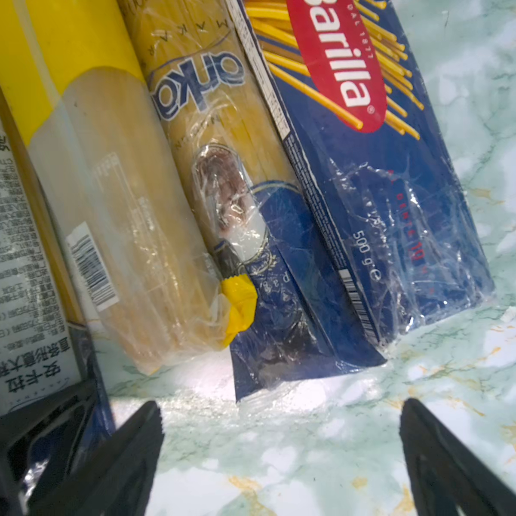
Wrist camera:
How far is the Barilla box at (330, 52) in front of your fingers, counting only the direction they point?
8.8 cm

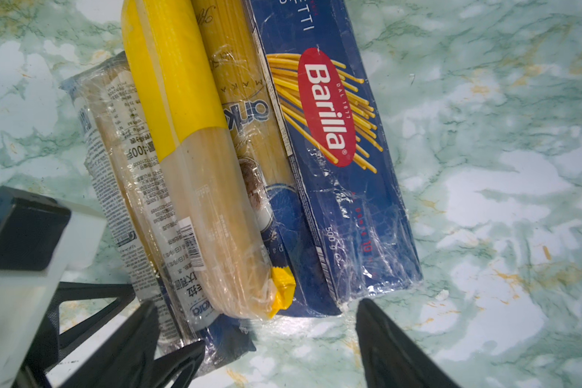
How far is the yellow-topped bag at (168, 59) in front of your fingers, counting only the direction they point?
12.7 cm

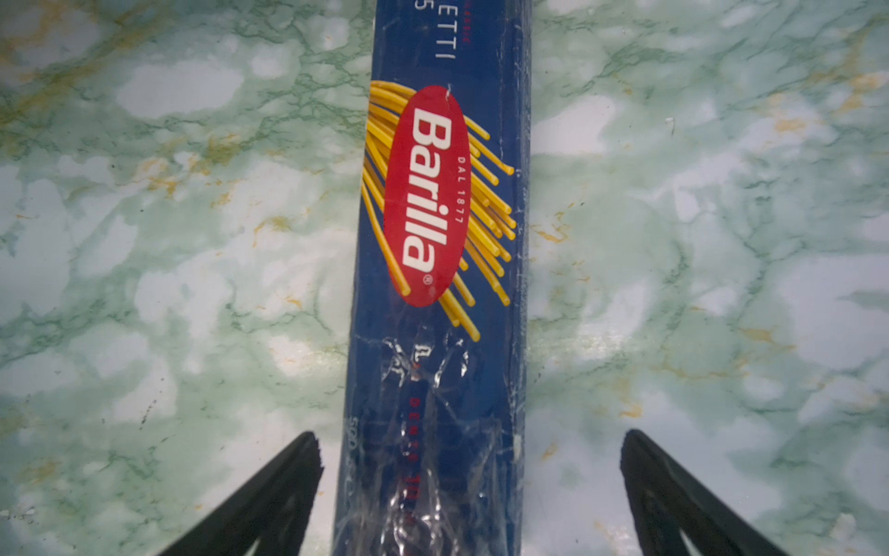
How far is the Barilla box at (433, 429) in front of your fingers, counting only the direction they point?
0.7 cm

